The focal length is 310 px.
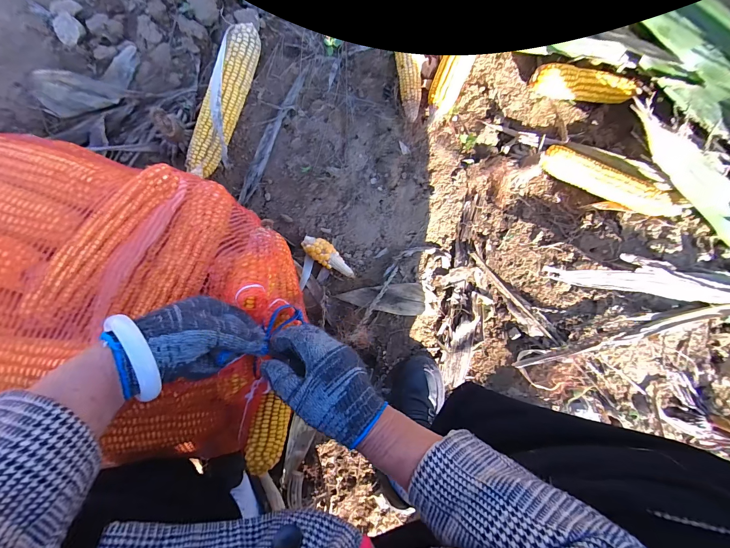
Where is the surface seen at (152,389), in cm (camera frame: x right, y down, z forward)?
(-17.5, 9.5, 25.9)

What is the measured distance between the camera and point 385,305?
55.9 centimetres

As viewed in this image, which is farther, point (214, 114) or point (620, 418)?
point (620, 418)

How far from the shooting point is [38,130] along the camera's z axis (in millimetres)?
485

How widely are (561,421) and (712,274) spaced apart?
43.2cm

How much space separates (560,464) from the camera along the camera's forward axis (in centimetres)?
30.7

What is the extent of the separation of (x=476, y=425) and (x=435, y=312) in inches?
8.14

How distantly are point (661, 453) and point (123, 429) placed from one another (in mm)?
529

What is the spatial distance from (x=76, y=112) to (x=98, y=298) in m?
0.35

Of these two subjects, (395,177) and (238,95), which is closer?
(238,95)

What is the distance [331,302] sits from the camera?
0.54 metres

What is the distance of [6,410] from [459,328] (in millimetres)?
555

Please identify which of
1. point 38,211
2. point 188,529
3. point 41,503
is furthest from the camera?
point 38,211

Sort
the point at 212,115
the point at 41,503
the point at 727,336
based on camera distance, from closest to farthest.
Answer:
the point at 41,503, the point at 212,115, the point at 727,336

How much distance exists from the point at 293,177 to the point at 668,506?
1.854ft

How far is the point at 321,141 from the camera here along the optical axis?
0.54m

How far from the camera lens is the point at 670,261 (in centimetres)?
54.1

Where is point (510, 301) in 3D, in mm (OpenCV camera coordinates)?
(271, 51, 583)

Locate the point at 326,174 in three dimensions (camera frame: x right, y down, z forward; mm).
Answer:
(-67, -170, 537)

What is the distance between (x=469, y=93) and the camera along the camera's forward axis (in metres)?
0.58

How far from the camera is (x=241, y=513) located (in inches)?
16.88

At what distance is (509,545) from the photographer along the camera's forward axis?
0.704ft
